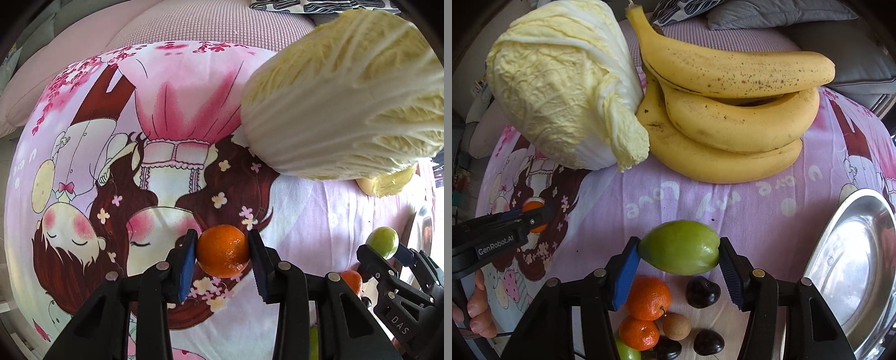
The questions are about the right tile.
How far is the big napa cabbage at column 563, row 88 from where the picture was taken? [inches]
Maybe 2.3 in.
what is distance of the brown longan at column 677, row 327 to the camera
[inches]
Around 4.5 in.
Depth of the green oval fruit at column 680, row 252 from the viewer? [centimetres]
9.6 cm.
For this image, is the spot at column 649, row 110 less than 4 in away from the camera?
No.
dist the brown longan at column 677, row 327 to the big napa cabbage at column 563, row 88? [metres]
Just about 0.184 m.
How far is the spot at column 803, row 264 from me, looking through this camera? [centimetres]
Close to 12.3 cm.
